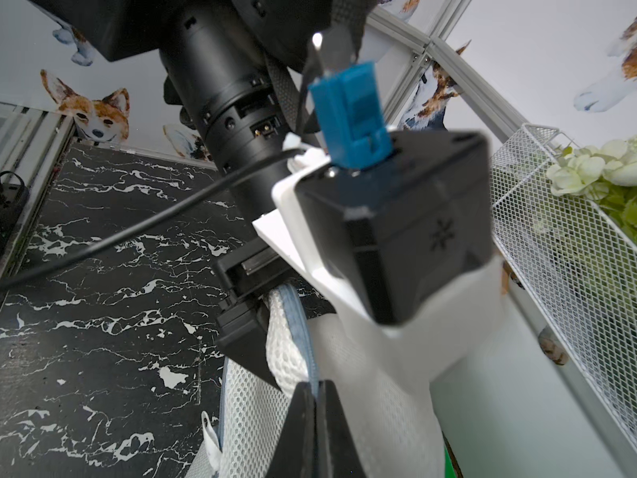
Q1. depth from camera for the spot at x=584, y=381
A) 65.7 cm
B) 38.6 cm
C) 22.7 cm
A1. B)

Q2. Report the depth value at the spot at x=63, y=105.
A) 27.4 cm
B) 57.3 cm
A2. B)

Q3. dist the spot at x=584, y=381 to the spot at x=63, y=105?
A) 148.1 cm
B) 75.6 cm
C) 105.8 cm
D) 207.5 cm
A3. C)

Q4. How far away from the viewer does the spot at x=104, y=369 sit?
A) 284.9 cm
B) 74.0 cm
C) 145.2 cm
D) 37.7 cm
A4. D)

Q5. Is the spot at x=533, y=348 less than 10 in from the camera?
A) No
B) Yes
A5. A)

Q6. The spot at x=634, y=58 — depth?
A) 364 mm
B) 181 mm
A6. A)

